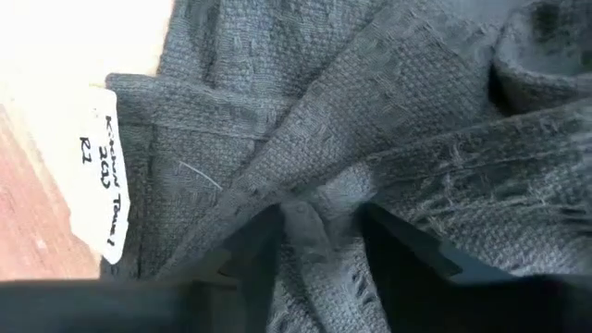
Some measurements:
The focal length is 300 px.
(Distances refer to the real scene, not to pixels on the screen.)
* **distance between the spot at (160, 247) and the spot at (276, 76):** 3 inches
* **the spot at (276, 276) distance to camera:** 4 inches
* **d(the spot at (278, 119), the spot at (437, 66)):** 2 inches
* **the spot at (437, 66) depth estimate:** 4 inches
